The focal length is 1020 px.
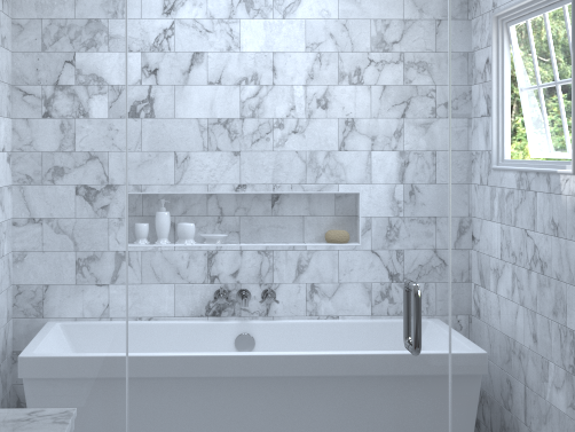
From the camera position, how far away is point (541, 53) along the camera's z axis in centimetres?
689

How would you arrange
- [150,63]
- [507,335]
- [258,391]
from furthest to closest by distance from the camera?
1. [150,63]
2. [507,335]
3. [258,391]

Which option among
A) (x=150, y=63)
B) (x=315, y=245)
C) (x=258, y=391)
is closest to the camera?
(x=258, y=391)

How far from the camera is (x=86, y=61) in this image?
23.6 feet

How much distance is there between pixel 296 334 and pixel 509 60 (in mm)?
2446

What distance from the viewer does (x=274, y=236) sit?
6.77 m

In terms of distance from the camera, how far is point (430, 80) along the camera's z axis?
23.9 ft

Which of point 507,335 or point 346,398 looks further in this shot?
point 507,335

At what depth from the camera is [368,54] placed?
23.9ft

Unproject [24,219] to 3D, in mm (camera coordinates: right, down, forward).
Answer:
(-1777, 25, 6787)

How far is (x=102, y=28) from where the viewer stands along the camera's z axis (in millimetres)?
7282

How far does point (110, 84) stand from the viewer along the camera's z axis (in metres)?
7.10

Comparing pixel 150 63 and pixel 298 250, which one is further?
pixel 150 63

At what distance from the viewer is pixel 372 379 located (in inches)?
225

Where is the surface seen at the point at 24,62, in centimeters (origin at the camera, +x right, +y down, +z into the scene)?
(-190, -111, 721)

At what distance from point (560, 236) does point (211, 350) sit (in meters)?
2.20

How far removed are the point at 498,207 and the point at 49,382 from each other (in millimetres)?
3012

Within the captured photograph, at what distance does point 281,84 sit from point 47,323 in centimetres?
229

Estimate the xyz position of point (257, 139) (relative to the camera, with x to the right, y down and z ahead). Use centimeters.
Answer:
(-21, -53, 693)

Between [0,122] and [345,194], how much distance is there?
2404 millimetres

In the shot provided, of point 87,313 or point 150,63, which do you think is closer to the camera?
point 87,313

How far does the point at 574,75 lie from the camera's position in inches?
249

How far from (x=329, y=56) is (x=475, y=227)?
1583 millimetres
